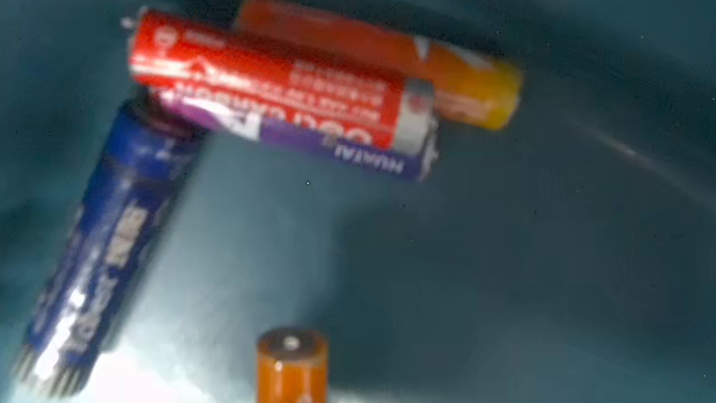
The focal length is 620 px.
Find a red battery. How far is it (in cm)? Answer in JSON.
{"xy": [281, 81], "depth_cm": 8.8}
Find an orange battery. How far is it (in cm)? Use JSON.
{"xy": [293, 350], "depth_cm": 8.8}
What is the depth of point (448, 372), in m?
0.110
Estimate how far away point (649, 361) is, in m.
0.107
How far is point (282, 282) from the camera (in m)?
0.109
